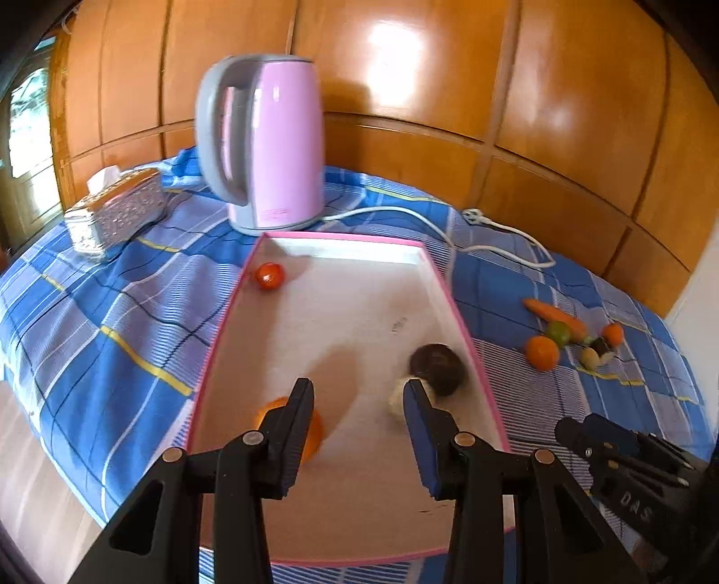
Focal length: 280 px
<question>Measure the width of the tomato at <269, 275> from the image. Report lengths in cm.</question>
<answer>Probably around 2.9 centimeters.</answer>
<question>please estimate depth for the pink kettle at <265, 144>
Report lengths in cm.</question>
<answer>About 26.4 centimeters from the camera.</answer>
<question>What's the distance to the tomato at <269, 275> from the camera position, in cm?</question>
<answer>Somewhere near 24.6 centimeters.</answer>
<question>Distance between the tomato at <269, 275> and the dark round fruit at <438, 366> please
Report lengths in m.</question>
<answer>Around 0.167 meters, point to point.</answer>
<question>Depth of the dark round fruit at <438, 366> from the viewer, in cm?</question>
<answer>19.2 centimeters.</answer>
